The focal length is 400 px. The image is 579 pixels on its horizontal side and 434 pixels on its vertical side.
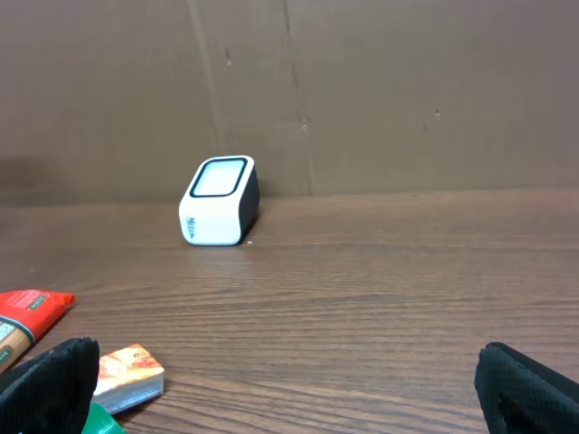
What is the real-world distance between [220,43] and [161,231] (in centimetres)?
29.8

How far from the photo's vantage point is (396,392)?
0.29m

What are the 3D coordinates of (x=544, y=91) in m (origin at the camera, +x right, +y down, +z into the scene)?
(0.325, -0.161, 0.504)

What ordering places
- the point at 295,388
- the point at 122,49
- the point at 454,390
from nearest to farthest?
the point at 454,390, the point at 295,388, the point at 122,49

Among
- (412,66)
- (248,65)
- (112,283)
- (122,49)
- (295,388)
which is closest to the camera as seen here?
(295,388)

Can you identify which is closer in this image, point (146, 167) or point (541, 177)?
point (541, 177)

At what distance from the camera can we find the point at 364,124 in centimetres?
58.4

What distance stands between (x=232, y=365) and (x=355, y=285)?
6.03 inches

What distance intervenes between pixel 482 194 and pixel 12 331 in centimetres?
59.5

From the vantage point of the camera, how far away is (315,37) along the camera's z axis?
0.55 metres

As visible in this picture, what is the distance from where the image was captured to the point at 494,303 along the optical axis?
1.192 ft

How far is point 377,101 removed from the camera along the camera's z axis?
0.56m

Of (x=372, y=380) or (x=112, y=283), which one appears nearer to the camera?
(x=372, y=380)

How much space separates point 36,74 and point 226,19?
0.38 meters

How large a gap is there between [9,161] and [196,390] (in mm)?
729

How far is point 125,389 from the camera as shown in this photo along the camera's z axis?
1.002 feet

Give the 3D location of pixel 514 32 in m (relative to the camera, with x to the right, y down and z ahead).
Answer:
(0.277, -0.227, 0.485)

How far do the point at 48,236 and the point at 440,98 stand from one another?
2.161 feet

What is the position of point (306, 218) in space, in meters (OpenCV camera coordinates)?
(0.024, 0.003, 0.581)

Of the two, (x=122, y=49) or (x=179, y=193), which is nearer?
(x=122, y=49)

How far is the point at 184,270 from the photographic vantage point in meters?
0.50

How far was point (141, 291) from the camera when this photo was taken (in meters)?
0.47

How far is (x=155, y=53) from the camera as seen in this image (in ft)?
2.02
